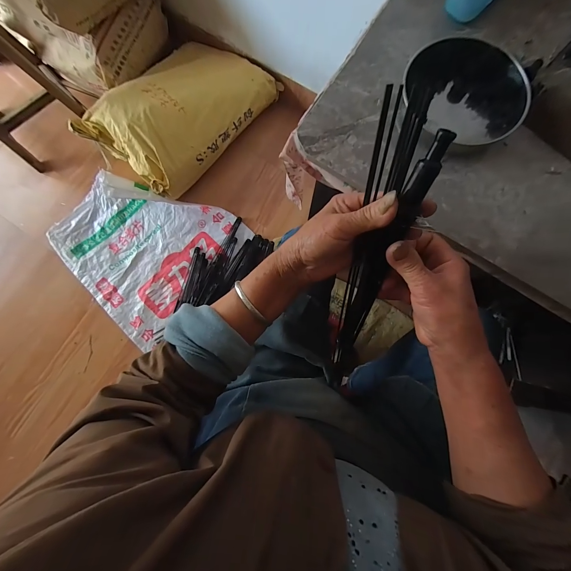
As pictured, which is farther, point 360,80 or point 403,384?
point 403,384

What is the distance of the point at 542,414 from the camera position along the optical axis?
810mm

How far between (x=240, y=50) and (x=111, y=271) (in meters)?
1.087

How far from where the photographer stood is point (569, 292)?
30.6cm

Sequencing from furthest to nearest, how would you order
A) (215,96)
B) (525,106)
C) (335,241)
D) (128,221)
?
1. (128,221)
2. (215,96)
3. (525,106)
4. (335,241)

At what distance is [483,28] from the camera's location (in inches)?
13.92

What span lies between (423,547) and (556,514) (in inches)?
5.08

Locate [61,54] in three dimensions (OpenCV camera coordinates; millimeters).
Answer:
(-956, -988, 1163)

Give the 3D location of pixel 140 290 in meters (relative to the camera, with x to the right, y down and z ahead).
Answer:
(-0.592, 0.020, 1.108)

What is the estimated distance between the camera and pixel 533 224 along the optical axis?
31.5cm

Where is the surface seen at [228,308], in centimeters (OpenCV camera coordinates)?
(-5.8, 2.4, 27.6)

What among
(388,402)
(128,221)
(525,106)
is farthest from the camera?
(128,221)

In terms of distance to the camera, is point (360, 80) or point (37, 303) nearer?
point (360, 80)

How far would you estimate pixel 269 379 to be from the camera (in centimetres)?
43.3

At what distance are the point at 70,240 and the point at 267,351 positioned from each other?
3.819ft

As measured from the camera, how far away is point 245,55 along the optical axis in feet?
3.822

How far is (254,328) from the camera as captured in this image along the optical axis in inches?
11.47

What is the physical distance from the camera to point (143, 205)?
3.908 ft

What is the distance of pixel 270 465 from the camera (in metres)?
0.195

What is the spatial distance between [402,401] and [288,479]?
0.354 m

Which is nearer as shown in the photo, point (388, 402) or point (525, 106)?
point (525, 106)

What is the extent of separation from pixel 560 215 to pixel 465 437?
276 millimetres

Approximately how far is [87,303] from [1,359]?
44.3 cm
